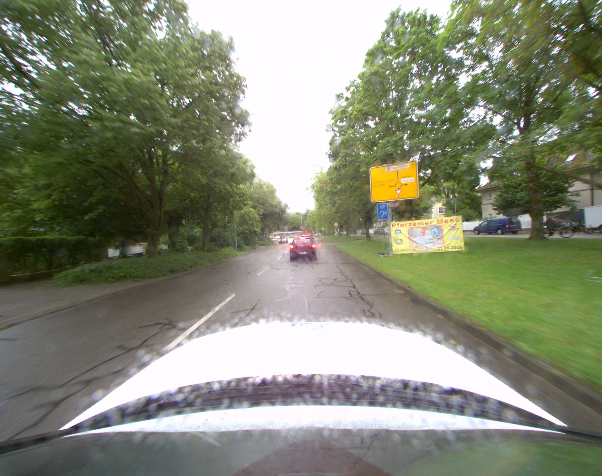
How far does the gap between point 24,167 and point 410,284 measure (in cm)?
1078

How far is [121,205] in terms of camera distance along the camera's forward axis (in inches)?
526

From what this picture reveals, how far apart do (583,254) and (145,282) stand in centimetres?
1562

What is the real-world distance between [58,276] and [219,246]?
14013mm

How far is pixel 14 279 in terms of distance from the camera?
8.83 meters

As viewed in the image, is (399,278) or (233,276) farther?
(233,276)

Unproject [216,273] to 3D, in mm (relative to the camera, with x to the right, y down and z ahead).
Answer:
(-4225, 1724, 10767)

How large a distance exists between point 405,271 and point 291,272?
432 centimetres

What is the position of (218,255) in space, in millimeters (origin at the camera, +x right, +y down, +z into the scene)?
(-6810, 1462, 17724)

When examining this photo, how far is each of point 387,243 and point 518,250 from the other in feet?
40.7

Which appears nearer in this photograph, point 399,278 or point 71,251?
point 399,278

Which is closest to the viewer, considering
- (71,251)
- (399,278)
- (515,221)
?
(399,278)

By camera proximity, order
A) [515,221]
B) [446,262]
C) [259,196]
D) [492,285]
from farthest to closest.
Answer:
[259,196] → [515,221] → [446,262] → [492,285]

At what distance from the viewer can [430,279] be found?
6.23 metres

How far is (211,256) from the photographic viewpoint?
16.3 meters

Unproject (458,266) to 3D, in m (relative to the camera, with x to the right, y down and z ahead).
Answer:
(4.95, 0.97, 7.28)

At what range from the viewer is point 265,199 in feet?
131

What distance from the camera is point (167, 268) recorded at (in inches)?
433

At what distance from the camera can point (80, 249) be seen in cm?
1177

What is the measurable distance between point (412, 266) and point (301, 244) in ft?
23.0

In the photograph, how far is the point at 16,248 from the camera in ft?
29.9

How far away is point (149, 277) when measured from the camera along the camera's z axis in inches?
397

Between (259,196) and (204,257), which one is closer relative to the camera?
(204,257)
